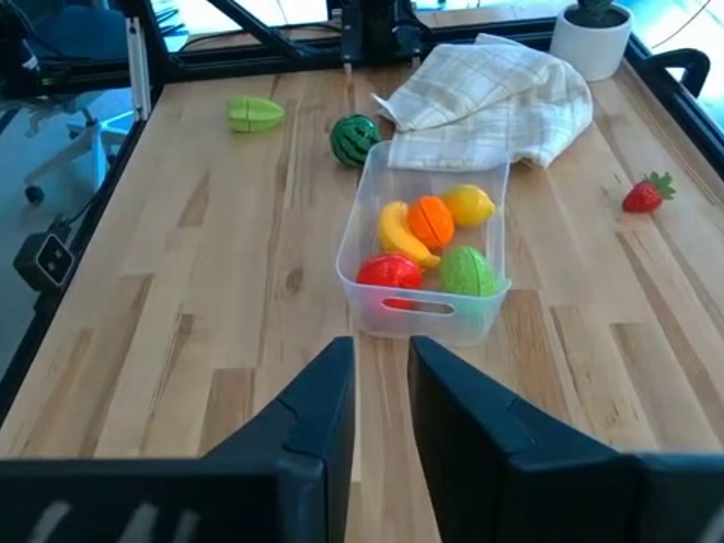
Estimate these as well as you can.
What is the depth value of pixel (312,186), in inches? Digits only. 23.2
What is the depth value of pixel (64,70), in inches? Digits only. 31.5
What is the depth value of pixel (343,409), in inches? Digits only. 2.9
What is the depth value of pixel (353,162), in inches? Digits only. 23.5
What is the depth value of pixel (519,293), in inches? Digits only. 18.3
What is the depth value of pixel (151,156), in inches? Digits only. 25.8
